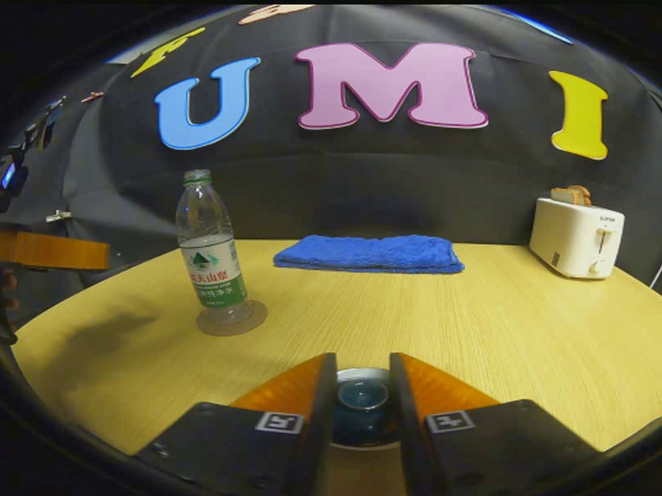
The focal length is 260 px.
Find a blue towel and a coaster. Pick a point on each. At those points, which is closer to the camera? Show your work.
Blue towel: pixel (413, 254), depth: about 52.4 cm
Coaster: pixel (212, 328), depth: about 29.0 cm
Compare the depths: 29.0 < 52.4
Closer to the camera: coaster
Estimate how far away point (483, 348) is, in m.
0.258
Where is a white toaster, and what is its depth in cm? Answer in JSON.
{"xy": [577, 232], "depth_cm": 37.3}
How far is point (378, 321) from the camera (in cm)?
32.8
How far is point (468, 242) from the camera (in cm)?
62.7
